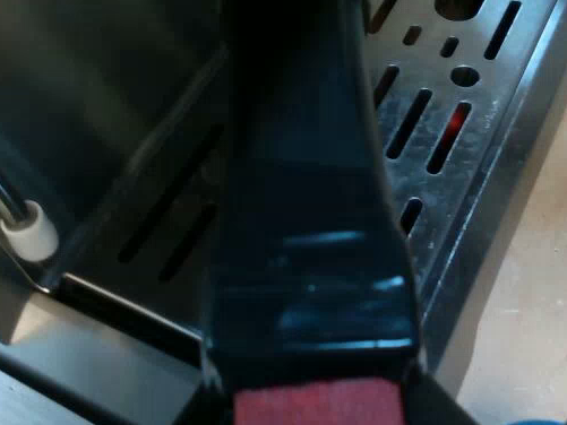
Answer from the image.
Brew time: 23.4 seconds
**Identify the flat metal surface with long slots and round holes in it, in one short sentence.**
It is a metal drip tray grate.

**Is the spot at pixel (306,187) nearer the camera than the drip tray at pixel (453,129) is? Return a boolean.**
true

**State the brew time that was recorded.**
23.4 seconds

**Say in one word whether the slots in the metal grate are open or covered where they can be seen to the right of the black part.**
Open

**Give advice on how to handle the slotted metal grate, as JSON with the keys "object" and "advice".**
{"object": "slotted metal grate", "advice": "Hold it by its edges and keep it level when lifting, in case there is liquid beneath it."}

